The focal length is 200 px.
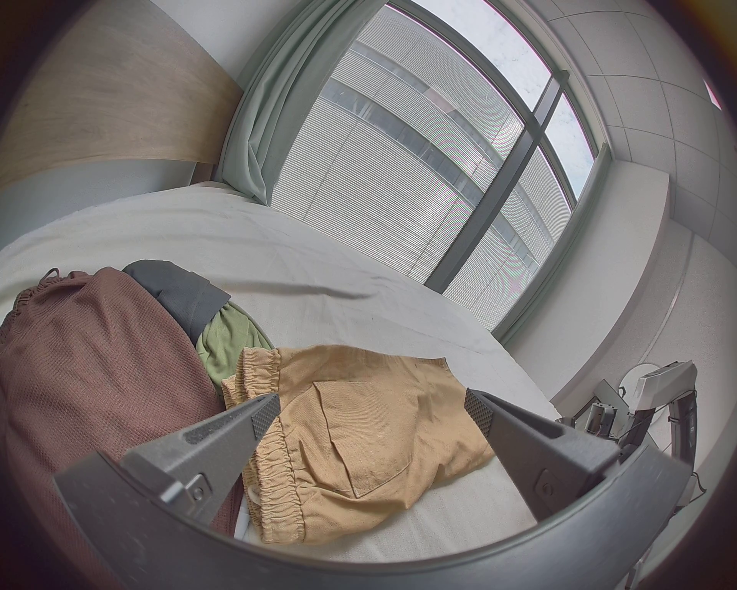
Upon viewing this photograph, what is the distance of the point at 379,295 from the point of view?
66.8cm

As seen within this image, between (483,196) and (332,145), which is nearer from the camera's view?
(332,145)

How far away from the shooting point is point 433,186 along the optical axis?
44.93 inches

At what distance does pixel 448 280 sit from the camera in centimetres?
142.2

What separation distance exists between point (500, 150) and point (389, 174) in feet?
3.12

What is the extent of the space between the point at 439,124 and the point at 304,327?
1.39 meters

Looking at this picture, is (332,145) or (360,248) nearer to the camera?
(332,145)

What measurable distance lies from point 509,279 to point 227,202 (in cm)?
205.5

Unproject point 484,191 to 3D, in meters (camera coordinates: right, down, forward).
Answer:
(0.869, -0.783, 1.246)

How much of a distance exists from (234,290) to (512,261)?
1.91m

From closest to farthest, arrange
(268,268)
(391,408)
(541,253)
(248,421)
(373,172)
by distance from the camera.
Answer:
(248,421) → (391,408) → (268,268) → (373,172) → (541,253)

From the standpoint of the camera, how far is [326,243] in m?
0.89

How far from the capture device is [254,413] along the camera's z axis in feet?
0.22

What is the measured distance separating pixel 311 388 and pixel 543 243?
2.20m

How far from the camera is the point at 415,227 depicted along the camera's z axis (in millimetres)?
1253

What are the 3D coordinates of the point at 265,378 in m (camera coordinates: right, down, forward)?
(-0.084, 0.068, 0.144)

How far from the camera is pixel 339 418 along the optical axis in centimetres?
18.1

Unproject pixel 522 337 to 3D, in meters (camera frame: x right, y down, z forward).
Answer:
(1.526, 0.407, 1.638)

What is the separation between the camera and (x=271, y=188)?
86.1 centimetres

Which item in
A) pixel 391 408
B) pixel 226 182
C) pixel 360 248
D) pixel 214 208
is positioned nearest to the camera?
pixel 391 408

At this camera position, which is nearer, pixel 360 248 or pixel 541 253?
pixel 360 248

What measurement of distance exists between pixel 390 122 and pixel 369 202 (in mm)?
488

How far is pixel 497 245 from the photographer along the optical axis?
1374 millimetres
